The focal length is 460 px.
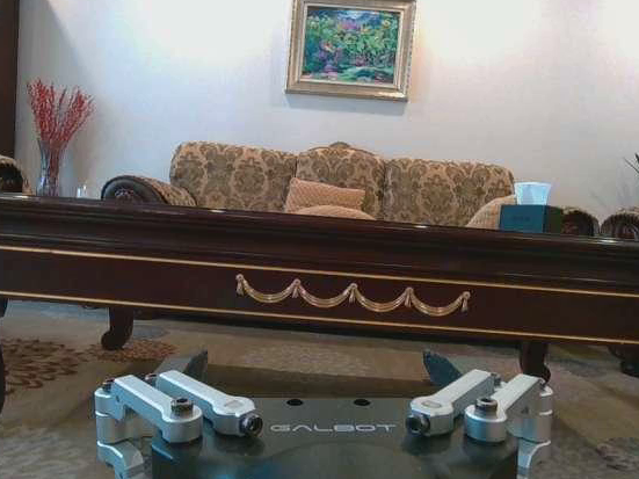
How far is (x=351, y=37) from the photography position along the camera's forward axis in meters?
3.006

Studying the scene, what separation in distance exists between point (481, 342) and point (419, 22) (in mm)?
2093

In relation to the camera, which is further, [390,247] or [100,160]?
[100,160]

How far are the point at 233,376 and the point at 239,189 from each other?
1469 millimetres

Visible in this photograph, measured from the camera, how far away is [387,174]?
2.773 metres

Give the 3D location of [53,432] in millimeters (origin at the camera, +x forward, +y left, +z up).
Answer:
(950, 586, -425)

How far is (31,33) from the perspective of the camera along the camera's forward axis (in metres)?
2.962

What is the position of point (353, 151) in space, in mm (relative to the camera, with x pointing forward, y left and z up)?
(2810, -201, 537)

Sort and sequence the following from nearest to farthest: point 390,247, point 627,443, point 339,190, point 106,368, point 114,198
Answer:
point 390,247 → point 627,443 → point 106,368 → point 114,198 → point 339,190

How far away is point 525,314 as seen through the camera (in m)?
0.905

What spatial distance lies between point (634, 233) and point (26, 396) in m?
2.206

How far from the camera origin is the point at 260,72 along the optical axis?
3.005 m

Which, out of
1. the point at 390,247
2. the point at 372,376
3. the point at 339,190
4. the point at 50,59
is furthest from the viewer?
the point at 50,59

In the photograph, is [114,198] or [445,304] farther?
[114,198]

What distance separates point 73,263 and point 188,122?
7.587 ft

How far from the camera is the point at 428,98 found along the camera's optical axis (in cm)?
303.3

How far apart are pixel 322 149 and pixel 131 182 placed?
1.196 m

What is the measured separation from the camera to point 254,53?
3.003 m

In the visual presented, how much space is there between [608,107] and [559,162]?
1.540ft

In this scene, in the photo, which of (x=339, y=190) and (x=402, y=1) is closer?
(x=339, y=190)

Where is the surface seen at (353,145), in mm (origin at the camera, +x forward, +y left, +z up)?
(3028, -217, 617)

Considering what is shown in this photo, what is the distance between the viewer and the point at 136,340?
1724 millimetres

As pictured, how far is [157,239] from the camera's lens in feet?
2.856
